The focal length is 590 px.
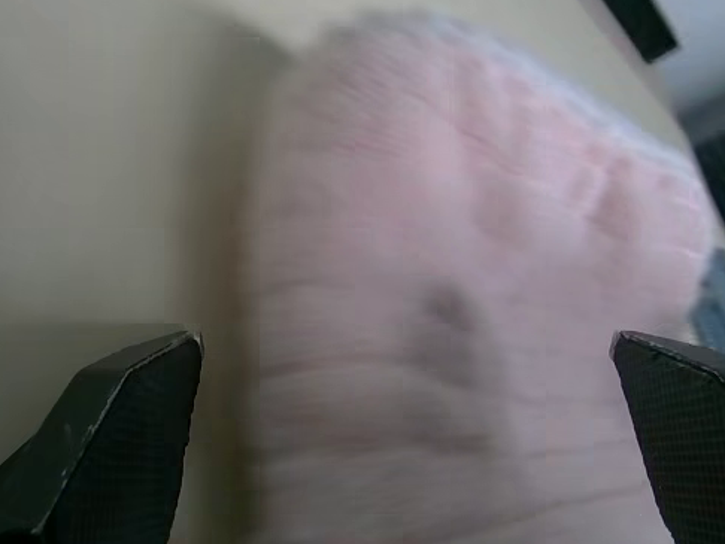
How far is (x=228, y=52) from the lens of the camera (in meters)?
0.13

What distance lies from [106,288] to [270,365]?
1.14 inches

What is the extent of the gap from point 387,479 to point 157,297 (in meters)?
0.05

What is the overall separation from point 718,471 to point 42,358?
9.0 cm

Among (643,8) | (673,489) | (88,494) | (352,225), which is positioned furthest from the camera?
(643,8)

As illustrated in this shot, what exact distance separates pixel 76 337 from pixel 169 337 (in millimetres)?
14

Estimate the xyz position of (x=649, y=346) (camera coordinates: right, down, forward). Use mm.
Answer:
(44, 12, 91)

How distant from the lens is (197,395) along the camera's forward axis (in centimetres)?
8.9

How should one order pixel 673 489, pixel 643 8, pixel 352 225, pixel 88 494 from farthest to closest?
pixel 643 8 > pixel 352 225 > pixel 673 489 > pixel 88 494

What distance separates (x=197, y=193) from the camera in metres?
0.11

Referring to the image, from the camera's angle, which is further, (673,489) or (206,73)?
(206,73)

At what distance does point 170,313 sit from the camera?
9.5 cm

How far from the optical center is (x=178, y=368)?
85 millimetres

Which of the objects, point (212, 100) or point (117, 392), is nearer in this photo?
point (117, 392)

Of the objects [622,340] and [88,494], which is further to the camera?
[622,340]

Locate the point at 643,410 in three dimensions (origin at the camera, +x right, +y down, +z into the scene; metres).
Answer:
(0.044, 0.022, 0.092)

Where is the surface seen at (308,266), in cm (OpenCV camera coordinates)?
(-0.9, -0.1, 9.8)

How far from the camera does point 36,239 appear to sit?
88 mm

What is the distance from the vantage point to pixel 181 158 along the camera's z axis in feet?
0.36

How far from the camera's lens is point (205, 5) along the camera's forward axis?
0.426 ft

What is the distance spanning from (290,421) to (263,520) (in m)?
0.01

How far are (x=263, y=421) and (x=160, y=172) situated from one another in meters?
0.05

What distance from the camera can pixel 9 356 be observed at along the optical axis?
7.8 centimetres
